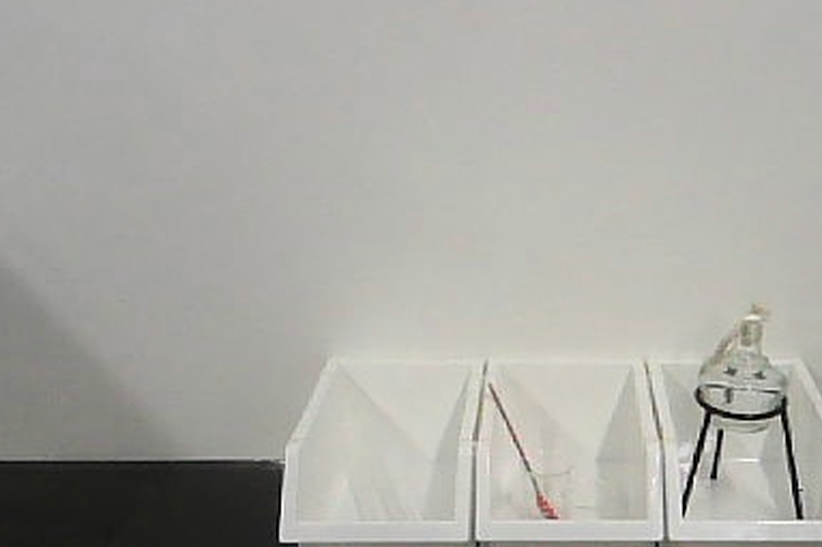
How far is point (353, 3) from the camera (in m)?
0.911
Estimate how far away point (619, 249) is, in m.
0.997
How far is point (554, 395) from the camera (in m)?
1.046
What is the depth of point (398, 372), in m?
1.038
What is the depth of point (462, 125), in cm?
95.1
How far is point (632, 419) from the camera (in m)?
1.049
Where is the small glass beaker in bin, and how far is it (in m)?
(552, 485), 1.015 m
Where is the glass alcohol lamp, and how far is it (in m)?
(739, 382), 0.937 m
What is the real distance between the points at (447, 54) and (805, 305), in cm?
40.8
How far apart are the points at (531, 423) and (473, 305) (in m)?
0.133
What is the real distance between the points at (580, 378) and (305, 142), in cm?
33.8
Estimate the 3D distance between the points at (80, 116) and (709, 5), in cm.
56.9
